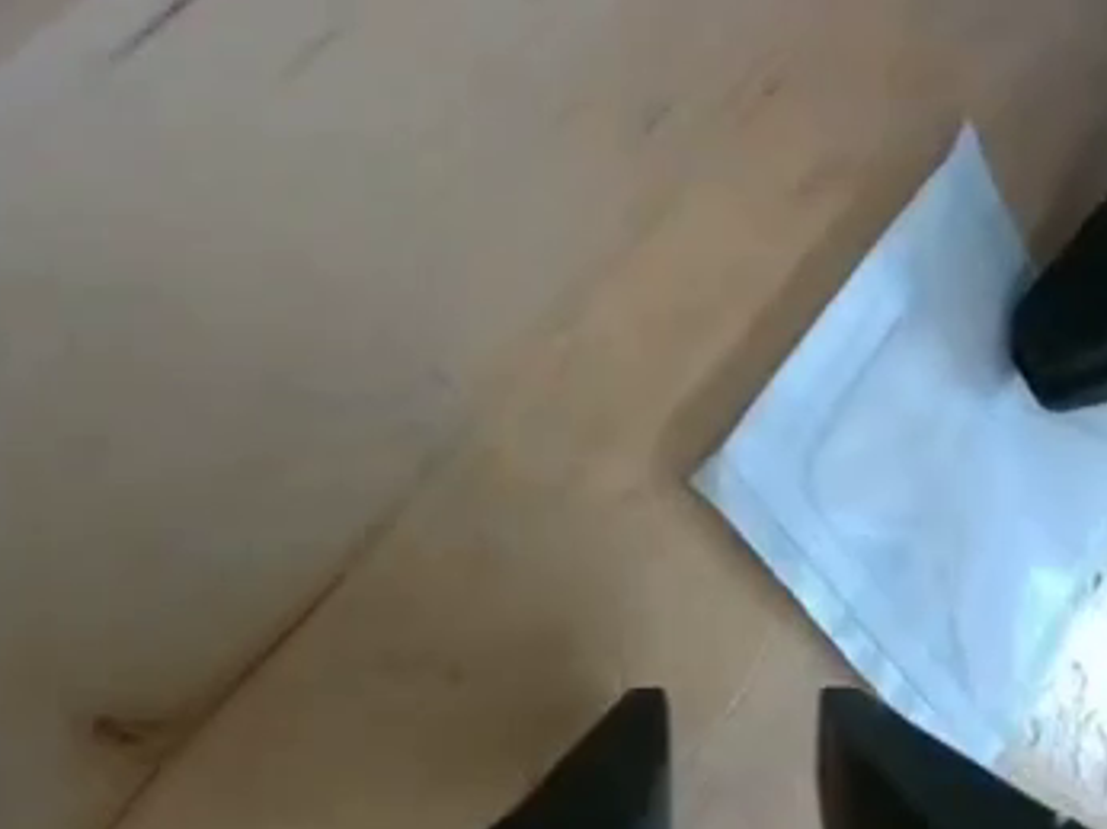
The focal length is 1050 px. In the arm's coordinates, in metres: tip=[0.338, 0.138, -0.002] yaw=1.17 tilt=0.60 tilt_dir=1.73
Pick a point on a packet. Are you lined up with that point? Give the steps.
Packet: at (929, 513)
Going straight down, the gripper lands at: (713, 728)
Gap right in the image ≈ 0.033 m
Gap up in the image ≈ 0.025 m
Image right, in the arm's axes = (cos(yaw), sin(yaw)) = (cos(1.17), sin(1.17)) = (0.390, 0.921)
Image up, in the arm's axes = (-sin(yaw), cos(yaw)) = (-0.921, 0.390)
Move = gap right · image right + gap up · image up = 0.033 · (0.390, 0.921) + 0.025 · (-0.921, 0.390) = (-0.010, 0.040) m
Target = tip + move = (0.338, 0.138) + (-0.010, 0.040) = (0.328, 0.178) m
Length of the move = √((-0.010)² + 0.040²) = 0.041 m
Lined up (within 0.02 m)? 0.041 ≥ 0.02, so no
